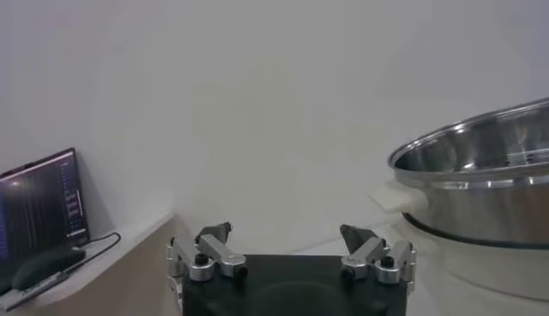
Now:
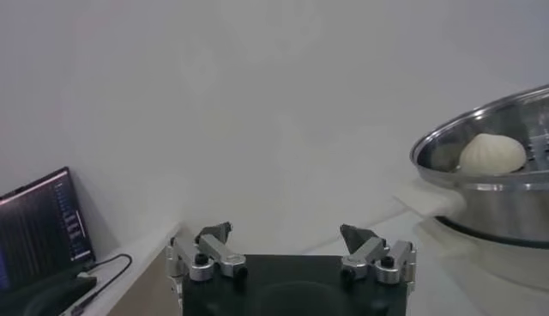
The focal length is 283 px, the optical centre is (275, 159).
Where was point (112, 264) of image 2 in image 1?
[104, 241]
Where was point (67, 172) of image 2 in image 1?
[73, 152]
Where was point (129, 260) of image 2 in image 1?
[118, 238]
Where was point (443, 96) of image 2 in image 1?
[435, 111]
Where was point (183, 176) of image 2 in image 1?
[180, 166]
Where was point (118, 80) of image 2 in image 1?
[130, 70]
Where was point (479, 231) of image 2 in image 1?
[438, 229]
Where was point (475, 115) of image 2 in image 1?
[456, 128]
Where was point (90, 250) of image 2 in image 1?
[85, 228]
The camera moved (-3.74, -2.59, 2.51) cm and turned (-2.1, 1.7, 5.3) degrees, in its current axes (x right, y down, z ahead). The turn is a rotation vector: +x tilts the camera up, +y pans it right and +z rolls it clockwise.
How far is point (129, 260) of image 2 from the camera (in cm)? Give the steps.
In image 1: (118, 238)
Lens distortion: small
With the camera's turn undone = (118, 238) rotated by (2.1, -1.7, -5.3) degrees = (116, 243)
Disparity in y = 243 - 260 = -17 px
Pixels from centre = 243 - 159 = 84 px
Depth = (focal length * move down - pixels from centre * move ahead) / disparity = (283 * (-2.59) - 84 * 2.51) / (-17) = (-732.97 - 210.84) / (-17) = -943.81 / (-17) = 55.5 cm
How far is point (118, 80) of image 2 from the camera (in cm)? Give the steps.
In image 1: (130, 70)
Lens distortion: small
With the camera's turn undone = (130, 70) rotated by (2.1, -1.7, -5.3) degrees = (109, 72)
Disparity in x = 109 - 118 = -9 px, too small to triangulate
Depth ~ 67.3 cm
